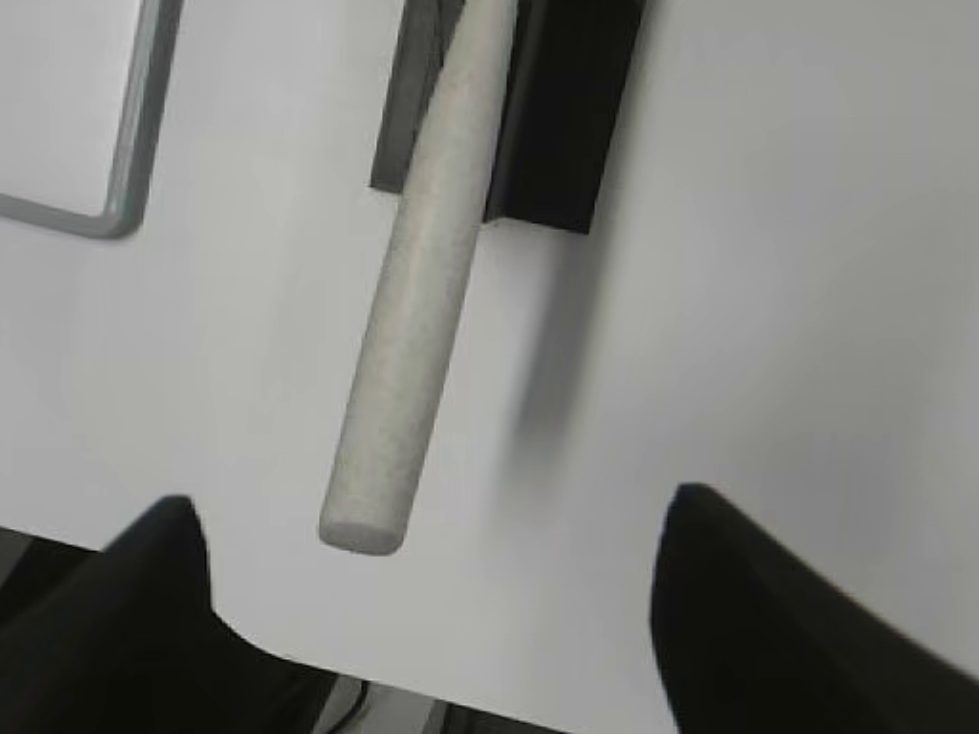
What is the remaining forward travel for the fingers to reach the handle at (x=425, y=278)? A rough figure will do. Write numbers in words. three inches
